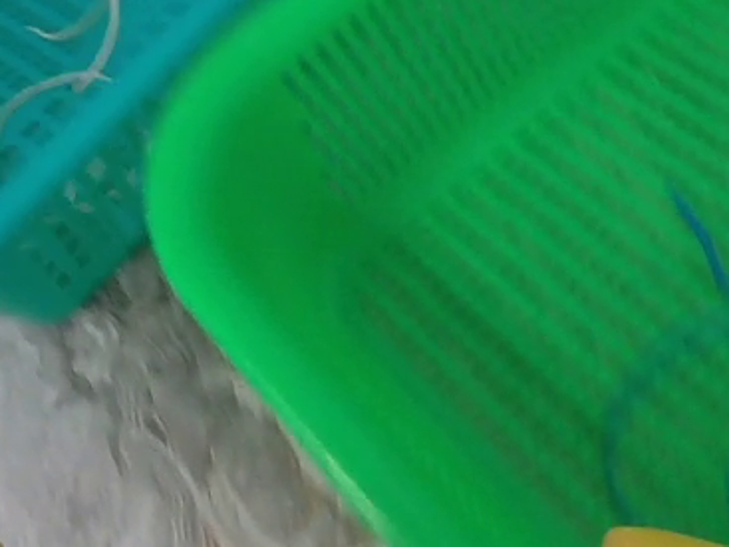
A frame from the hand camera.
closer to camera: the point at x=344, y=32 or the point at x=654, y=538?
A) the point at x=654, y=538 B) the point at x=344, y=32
A
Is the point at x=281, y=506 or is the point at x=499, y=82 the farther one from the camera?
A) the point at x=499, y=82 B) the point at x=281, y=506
A
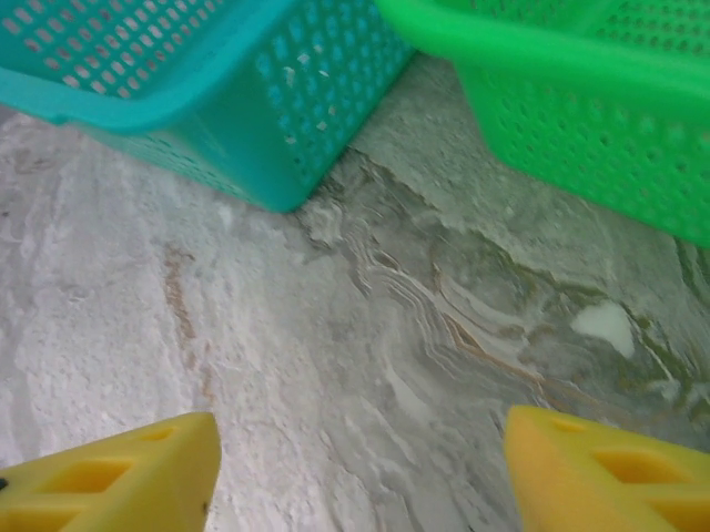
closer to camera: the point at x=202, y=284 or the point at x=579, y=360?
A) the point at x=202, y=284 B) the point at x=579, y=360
B
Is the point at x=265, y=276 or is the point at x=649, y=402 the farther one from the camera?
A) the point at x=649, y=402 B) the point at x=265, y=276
B
